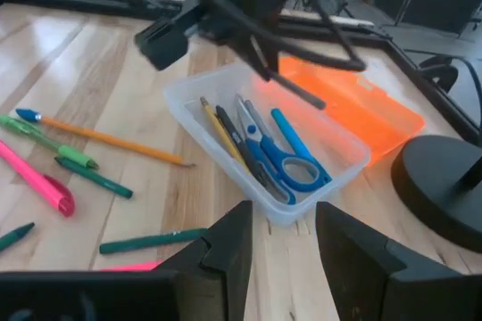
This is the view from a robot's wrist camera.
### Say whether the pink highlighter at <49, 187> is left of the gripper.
yes

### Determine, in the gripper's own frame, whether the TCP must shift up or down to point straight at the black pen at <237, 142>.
down

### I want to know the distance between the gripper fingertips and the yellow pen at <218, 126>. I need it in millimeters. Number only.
236

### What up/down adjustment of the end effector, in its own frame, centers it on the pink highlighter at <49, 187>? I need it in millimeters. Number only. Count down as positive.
49

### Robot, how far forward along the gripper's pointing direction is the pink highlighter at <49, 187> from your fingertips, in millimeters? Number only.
123

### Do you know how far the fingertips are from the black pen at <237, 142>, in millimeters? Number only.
206

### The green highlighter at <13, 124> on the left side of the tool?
yes

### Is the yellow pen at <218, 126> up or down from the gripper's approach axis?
down

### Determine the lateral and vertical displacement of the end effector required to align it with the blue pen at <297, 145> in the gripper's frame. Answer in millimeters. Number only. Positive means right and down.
(32, 39)

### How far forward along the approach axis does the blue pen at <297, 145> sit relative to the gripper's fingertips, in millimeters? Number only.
207

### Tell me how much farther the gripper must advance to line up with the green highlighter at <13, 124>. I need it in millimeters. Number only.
188

